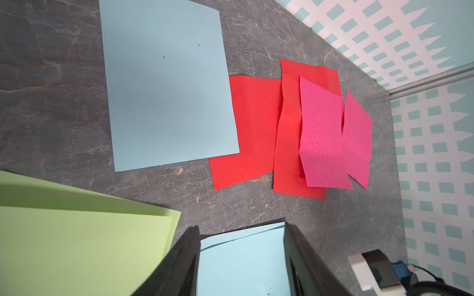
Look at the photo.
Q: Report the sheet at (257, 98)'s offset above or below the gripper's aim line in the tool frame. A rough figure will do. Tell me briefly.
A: You'd move 3 centimetres up.
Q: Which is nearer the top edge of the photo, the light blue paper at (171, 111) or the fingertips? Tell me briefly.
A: The light blue paper at (171, 111) is nearer the top of the photo than the fingertips.
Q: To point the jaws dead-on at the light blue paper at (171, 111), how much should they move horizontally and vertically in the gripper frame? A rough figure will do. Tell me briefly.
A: Shift 8 centimetres to the left and 3 centimetres up.
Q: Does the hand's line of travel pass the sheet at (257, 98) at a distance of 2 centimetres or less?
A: no
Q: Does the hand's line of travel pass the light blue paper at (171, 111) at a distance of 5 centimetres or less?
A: no
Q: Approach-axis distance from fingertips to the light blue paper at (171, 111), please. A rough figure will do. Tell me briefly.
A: About 14 centimetres along the axis.
